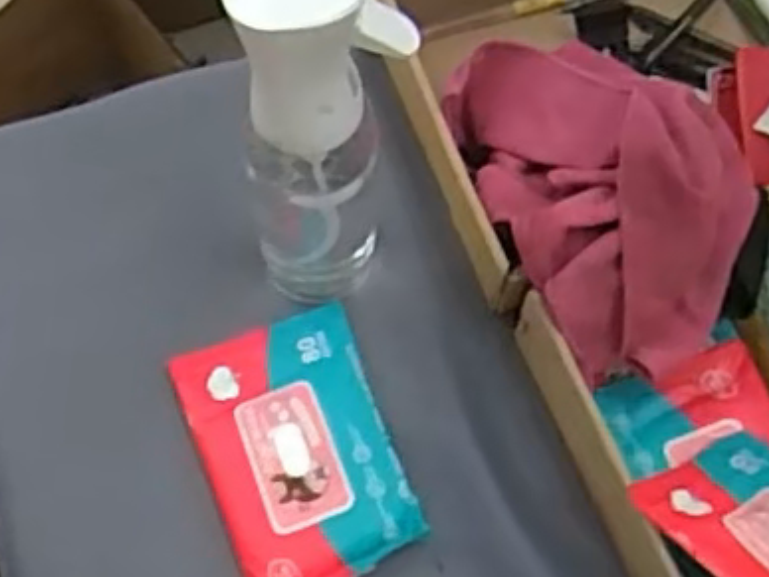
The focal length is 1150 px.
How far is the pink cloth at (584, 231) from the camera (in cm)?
62.3
